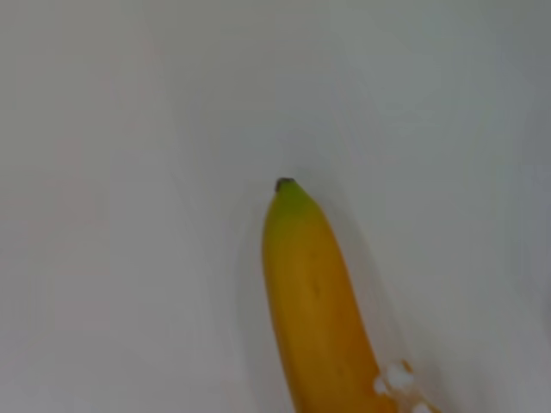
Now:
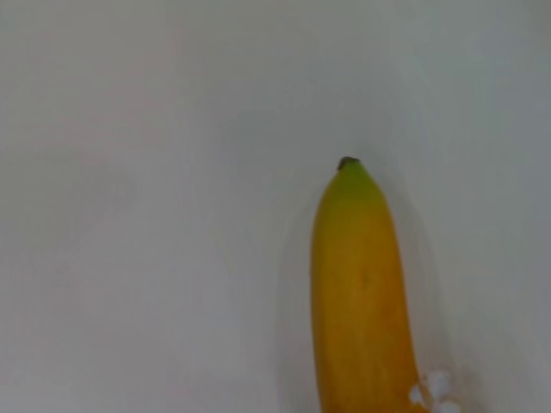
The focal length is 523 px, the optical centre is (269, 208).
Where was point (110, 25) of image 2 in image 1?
[80, 49]
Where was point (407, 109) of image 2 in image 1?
[361, 127]
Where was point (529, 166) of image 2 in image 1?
[472, 179]
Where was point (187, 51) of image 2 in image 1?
[154, 73]
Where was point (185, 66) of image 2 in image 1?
[152, 88]
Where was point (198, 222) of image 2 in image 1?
[166, 236]
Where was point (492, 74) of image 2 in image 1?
[438, 94]
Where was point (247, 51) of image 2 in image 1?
[211, 73]
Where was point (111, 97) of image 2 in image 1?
[81, 118]
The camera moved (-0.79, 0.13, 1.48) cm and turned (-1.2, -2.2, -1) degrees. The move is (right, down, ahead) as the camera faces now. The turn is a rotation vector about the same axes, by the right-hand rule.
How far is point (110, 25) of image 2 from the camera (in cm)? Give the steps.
Match in image 1: (80, 49)
Lens distortion: small
Without the rotation = (80, 49) rotated by (1.2, 2.2, 1) degrees = (104, 36)
Parallax in y = 36 - 25 = 11 px
Pixels from centre = 36 - 208 = -172 px
Depth = (focal length * move down - pixels from centre * move ahead) / parallax = (523 * 0.13 - (-172) * 1.48) / 11 = (67.99 - (-254.56)) / 11 = 322.55 / 11 = 29.3 cm
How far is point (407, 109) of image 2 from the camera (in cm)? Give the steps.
Match in image 1: (361, 127)
Lens distortion: small
Without the rotation = (361, 127) rotated by (1.2, 2.2, 1) degrees = (384, 117)
Parallax in x = 384 - 407 = -23 px
Pixels from centre = 384 - 269 = 115 px
Depth = (focal length * move right - pixels from centre * move ahead) / parallax = (523 * (-0.79) - 115 * 1.48) / (-23) = (-413.17 - 170.2) / (-23) = -583.37 / (-23) = 25.4 cm
